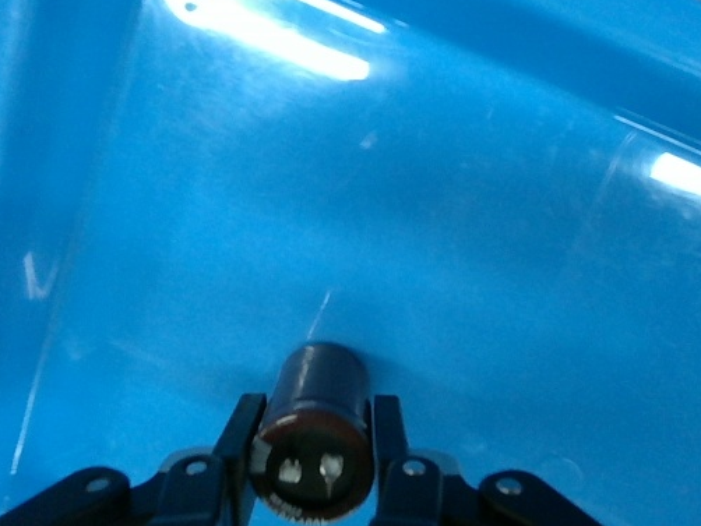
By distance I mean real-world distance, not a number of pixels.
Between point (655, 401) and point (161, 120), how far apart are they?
0.17 m

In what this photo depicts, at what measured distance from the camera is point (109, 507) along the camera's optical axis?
108 mm

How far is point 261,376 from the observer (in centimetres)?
17.8

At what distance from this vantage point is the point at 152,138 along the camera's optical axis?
0.16 m

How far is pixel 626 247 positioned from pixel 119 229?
0.15 m

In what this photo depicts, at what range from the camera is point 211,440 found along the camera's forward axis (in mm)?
187

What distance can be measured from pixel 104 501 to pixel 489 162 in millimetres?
123

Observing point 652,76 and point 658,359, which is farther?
point 658,359

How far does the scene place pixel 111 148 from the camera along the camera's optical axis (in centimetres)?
15.8

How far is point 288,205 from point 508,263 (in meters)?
0.07

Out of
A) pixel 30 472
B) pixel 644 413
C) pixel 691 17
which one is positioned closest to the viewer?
pixel 691 17

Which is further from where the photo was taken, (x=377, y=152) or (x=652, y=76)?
(x=377, y=152)

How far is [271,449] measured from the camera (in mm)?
131

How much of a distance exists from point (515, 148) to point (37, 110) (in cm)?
12.8

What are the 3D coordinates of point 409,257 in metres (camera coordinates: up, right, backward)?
(0.002, 0.018, -0.162)

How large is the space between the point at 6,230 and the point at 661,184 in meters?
0.18

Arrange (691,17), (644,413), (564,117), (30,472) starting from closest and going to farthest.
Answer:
(691,17), (564,117), (644,413), (30,472)

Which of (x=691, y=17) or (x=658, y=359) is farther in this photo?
(x=658, y=359)

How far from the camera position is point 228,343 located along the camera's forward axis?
6.90 inches

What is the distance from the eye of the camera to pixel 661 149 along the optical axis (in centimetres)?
14.6

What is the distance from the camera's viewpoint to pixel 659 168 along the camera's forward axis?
148mm

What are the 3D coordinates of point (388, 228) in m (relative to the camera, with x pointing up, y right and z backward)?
(0.010, 0.011, -0.159)

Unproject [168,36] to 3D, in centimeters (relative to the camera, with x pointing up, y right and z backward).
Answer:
(6.3, -5.1, -14.8)
